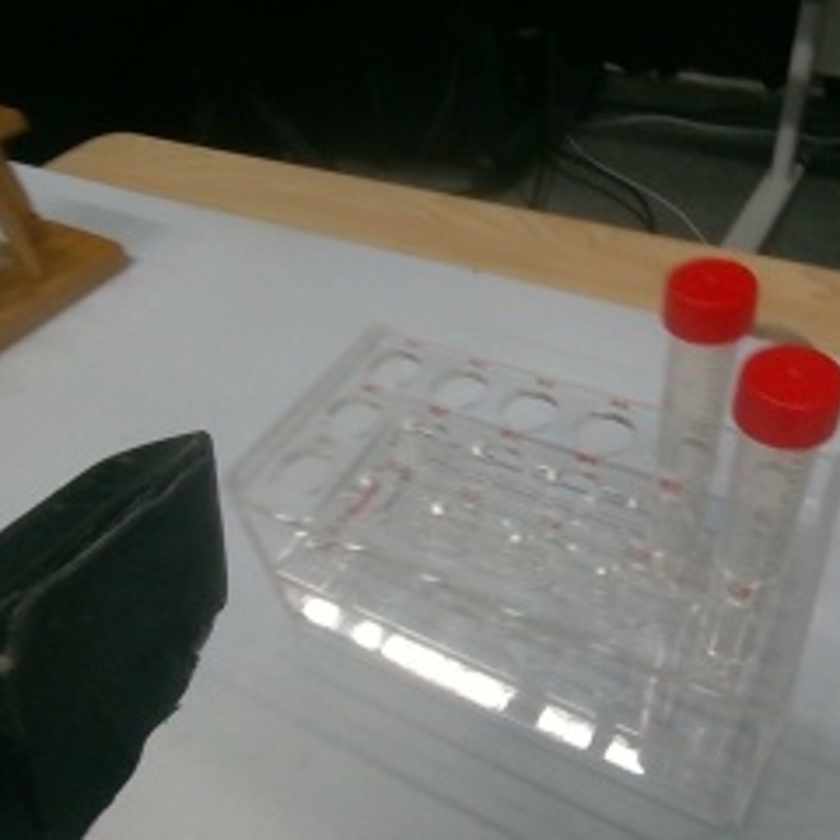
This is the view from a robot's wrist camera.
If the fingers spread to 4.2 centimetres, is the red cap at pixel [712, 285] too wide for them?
no

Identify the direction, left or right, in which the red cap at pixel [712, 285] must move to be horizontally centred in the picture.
left

